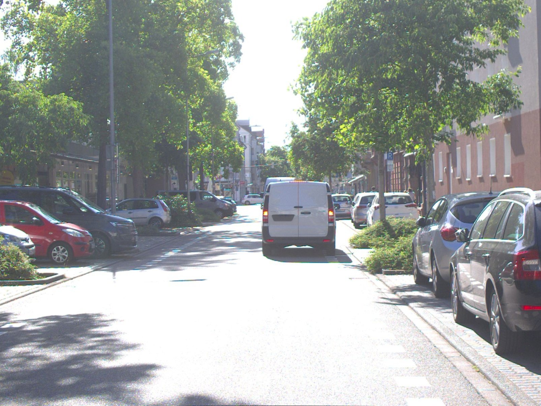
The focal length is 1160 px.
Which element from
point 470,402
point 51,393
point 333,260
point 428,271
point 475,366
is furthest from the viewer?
point 333,260

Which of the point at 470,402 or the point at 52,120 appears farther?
the point at 52,120

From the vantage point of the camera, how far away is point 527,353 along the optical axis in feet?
33.7

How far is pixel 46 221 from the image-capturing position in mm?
27815

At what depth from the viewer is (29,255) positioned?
22977 millimetres

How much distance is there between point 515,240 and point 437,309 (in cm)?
480

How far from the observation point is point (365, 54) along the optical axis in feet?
68.5

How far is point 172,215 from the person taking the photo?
53502mm

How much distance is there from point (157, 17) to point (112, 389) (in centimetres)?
4602

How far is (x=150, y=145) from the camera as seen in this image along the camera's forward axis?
5300 cm

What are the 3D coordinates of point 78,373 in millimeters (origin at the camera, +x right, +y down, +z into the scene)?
(-1668, 1473, 10084)

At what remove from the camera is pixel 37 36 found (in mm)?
45840

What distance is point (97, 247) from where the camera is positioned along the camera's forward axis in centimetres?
2817

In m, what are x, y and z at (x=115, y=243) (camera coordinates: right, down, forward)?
(-4.06, 1.06, 30.27)

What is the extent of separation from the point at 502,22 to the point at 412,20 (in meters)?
2.04

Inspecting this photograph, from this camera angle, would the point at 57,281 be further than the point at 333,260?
No

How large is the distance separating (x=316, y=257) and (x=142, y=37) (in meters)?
20.5

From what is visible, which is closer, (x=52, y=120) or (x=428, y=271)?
(x=428, y=271)

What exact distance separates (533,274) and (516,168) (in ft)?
98.2

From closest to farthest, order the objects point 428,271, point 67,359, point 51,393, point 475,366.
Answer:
point 51,393, point 475,366, point 67,359, point 428,271

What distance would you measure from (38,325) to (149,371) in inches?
191

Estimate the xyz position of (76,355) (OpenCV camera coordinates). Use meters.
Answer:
(-1.89, 1.47, 11.30)

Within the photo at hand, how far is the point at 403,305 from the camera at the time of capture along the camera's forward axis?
16.0 meters
